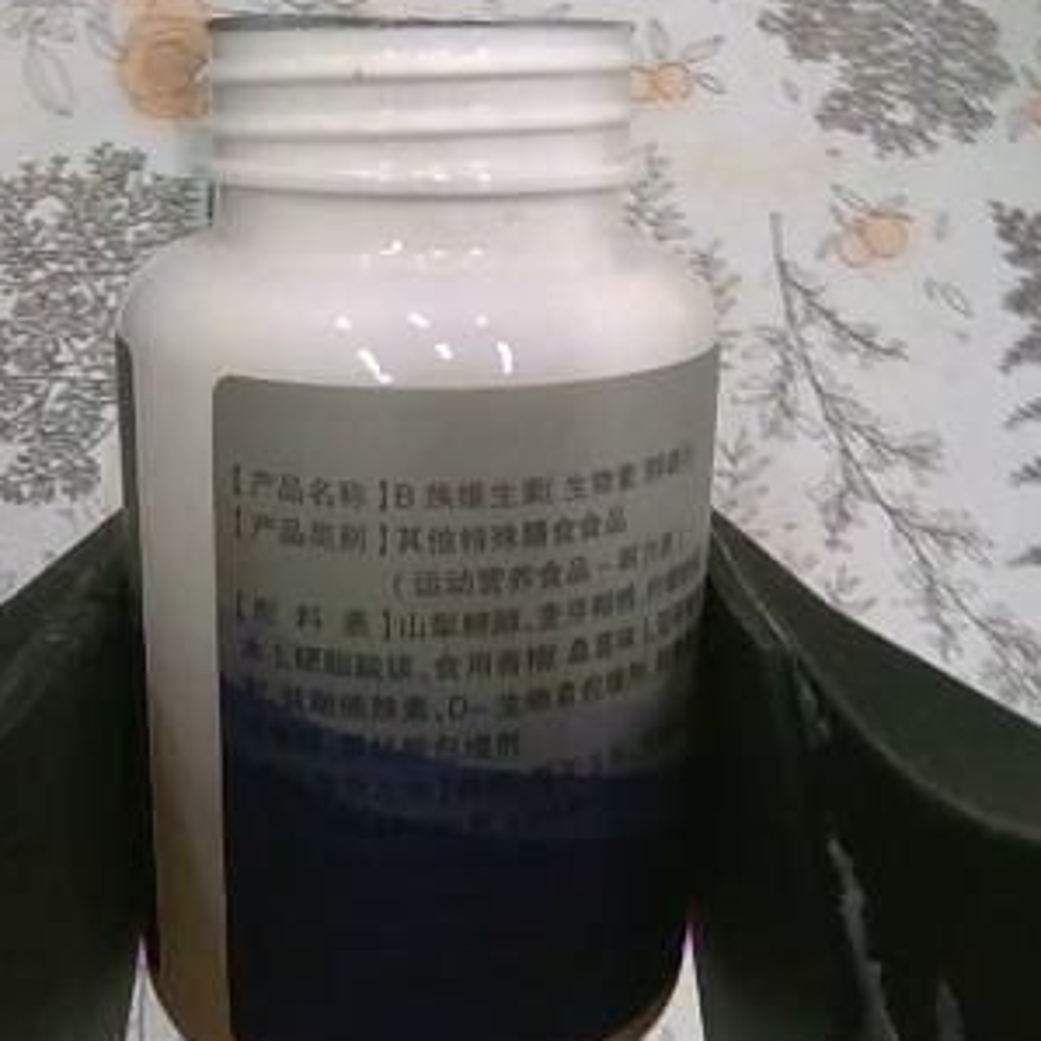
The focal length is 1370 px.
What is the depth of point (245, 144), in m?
0.100
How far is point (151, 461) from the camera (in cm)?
10.3
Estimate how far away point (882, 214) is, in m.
0.315
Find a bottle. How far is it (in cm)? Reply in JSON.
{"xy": [423, 388], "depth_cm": 9.3}
